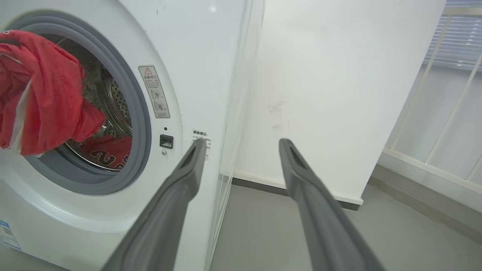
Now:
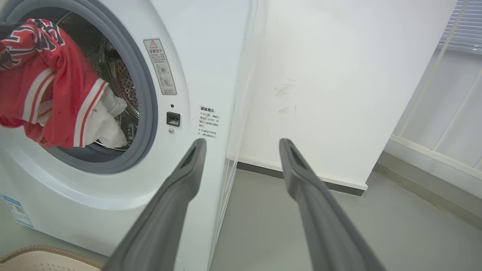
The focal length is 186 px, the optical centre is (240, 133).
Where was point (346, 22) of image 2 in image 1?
[334, 43]
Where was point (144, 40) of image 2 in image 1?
[139, 67]
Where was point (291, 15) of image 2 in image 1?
[282, 36]
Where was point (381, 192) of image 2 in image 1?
[377, 205]
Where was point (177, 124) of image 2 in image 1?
[170, 146]
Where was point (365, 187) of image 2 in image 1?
[361, 202]
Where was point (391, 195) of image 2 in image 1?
[387, 208]
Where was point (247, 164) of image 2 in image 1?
[243, 180]
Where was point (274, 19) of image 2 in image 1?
[266, 39]
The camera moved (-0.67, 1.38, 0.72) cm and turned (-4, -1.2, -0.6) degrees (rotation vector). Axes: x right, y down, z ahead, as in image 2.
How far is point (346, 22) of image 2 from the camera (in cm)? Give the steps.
In image 1: (334, 43)
Lens distortion: small
Corrected for the turn = (334, 43) rotated by (4, 1.2, 0.6) degrees = (344, 26)
Shift in y = 26 - 22 = 4 px, too small to triangulate
Estimated depth ≈ 72.2 cm
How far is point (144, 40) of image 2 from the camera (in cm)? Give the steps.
In image 1: (139, 67)
Lens distortion: small
Corrected for the turn = (139, 67) rotated by (4, 1.2, 0.6) degrees = (142, 52)
Shift in y = 52 - 40 = 12 px
Pixels from centre = 52 - 133 = -81 px
Depth = (focal length * move down - pixels from centre * move ahead) / shift = (186 * 1.38 - (-81) * 0.72) / 12 = (256.68 - (-58.32)) / 12 = 315 / 12 = 26.2 cm
